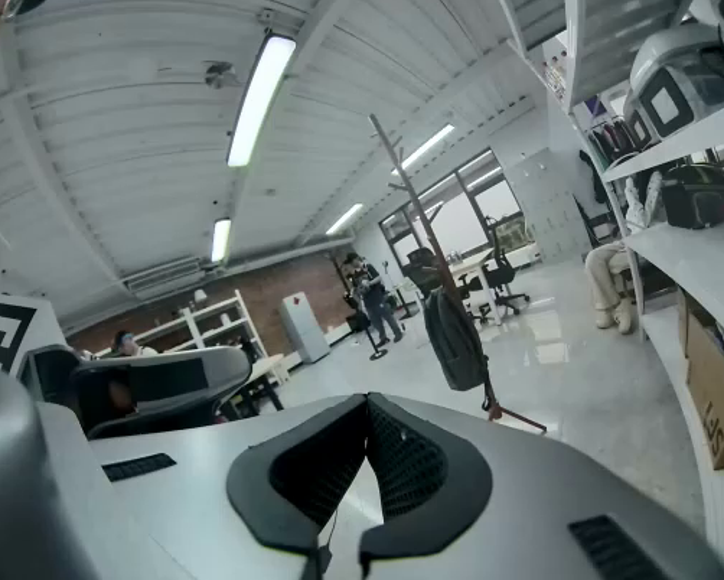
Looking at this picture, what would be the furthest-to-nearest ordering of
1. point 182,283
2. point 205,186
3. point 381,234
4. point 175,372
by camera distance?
point 381,234, point 182,283, point 205,186, point 175,372

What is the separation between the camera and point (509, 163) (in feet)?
10.436

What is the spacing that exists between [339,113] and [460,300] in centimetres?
243.7

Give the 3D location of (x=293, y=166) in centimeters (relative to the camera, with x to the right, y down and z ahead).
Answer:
(-91.8, -164.9, 262.7)

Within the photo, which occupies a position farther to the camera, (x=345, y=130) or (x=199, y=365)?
(x=345, y=130)

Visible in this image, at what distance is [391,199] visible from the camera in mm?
4857

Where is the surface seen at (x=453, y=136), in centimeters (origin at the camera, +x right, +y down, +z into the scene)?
(170.1, -287.8, 340.5)

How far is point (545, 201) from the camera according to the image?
106.99 inches

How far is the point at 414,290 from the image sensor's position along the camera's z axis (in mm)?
2783

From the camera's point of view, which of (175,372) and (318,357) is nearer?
(175,372)

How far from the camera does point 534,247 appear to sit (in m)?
3.261

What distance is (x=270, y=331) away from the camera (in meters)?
4.350

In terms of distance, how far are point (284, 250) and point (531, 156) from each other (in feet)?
17.120

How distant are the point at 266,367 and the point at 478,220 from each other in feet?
15.141

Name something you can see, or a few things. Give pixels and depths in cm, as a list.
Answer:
- backpack (453,332): 77.6 cm

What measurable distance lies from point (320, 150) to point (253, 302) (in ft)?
10.565

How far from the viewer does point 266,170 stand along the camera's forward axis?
244.3 centimetres

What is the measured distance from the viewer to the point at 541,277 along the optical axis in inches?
105.14
